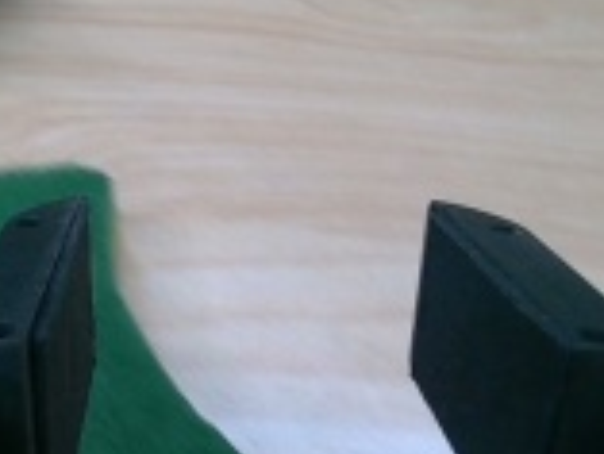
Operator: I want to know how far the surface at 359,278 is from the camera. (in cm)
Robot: 20.0
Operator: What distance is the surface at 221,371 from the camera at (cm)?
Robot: 18.2
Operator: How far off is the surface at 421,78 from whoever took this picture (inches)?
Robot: 9.7
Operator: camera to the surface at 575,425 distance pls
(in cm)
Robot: 7.8
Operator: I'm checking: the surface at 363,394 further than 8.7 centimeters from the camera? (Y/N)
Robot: Y
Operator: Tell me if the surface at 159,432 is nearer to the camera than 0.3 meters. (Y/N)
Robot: Y
